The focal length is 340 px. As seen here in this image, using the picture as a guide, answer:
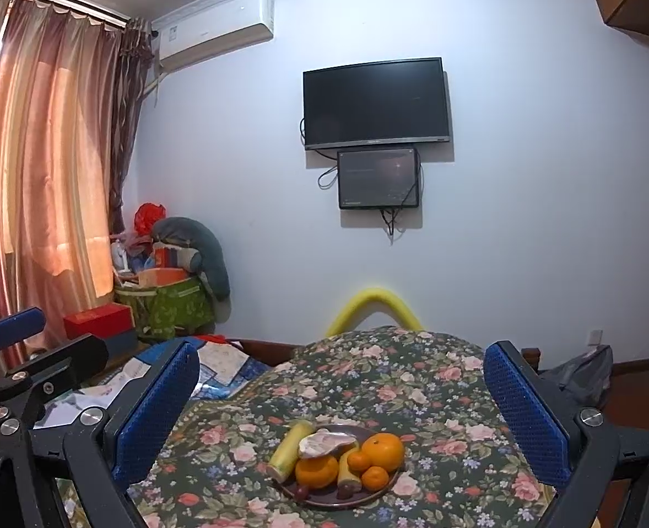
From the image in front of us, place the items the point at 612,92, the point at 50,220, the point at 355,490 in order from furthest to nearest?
the point at 50,220 → the point at 612,92 → the point at 355,490

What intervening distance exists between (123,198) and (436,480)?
2.411 m

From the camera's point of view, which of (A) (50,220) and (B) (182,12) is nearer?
(A) (50,220)

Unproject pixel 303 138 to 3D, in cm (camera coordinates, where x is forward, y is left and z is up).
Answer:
(172.0, 11.3, 65.8)

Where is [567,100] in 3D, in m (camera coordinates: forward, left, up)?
(1.250, -1.221, 0.814)

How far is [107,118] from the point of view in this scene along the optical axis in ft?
5.704

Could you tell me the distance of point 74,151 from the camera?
150.6cm

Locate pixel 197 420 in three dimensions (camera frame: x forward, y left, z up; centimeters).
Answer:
(58.6, 25.0, -30.5)

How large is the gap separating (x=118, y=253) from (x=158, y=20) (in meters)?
1.734

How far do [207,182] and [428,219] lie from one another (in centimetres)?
128.9

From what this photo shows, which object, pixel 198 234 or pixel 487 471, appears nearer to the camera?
pixel 487 471

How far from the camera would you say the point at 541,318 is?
1.492 m

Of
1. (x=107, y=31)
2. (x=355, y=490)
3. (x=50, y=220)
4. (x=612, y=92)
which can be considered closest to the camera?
(x=355, y=490)

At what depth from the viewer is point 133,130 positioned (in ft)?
6.471

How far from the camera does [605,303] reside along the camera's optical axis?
4.455 ft

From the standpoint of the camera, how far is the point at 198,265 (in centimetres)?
184.8

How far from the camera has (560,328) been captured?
4.806 feet

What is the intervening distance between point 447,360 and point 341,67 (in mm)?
1451

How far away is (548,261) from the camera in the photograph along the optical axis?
143.7 cm

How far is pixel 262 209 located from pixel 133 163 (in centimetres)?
114.3

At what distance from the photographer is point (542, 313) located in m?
1.487

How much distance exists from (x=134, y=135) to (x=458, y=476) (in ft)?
8.280

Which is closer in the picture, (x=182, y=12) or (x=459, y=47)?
(x=459, y=47)
